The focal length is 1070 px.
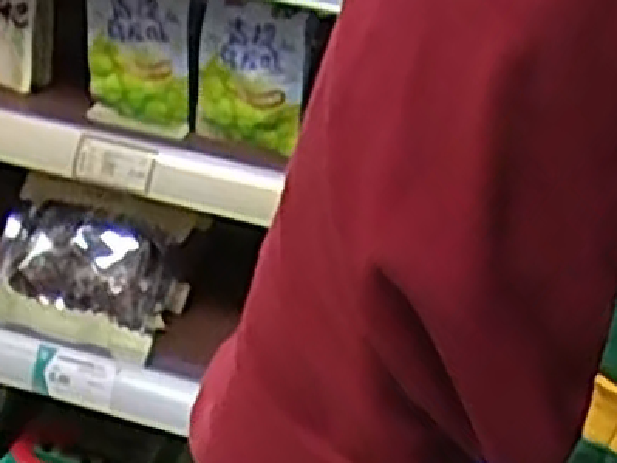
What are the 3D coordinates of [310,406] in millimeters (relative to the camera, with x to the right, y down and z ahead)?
(0, 56, 345)

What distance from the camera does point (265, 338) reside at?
35.4 centimetres

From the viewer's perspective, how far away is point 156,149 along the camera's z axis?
0.824 m

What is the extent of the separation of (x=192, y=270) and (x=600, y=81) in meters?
0.696

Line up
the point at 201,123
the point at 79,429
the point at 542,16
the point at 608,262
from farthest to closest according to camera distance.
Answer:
the point at 79,429, the point at 201,123, the point at 608,262, the point at 542,16

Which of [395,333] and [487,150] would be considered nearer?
[487,150]

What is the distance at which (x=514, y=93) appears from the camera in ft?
0.825

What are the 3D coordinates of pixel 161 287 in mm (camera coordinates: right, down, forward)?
(-123, 47, 892)

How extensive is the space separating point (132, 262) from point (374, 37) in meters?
0.625

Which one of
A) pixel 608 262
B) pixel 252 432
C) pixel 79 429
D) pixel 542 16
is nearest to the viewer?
pixel 542 16

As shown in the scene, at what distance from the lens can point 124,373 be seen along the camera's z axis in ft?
2.807

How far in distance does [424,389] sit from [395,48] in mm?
93

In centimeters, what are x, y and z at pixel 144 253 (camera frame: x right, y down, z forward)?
(-13.5, 1.8, 87.8)

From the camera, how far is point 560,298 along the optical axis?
279mm

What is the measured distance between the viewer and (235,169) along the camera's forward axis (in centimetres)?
82.1

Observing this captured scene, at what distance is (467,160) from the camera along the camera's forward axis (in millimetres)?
261

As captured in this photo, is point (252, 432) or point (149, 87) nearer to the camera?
point (252, 432)

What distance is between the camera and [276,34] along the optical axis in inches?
31.26

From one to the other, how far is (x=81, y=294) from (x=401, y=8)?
0.646 meters

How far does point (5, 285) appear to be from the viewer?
87.1 cm

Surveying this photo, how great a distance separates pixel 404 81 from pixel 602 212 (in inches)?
2.30

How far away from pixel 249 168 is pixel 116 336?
0.177 m

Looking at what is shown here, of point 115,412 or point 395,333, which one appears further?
point 115,412
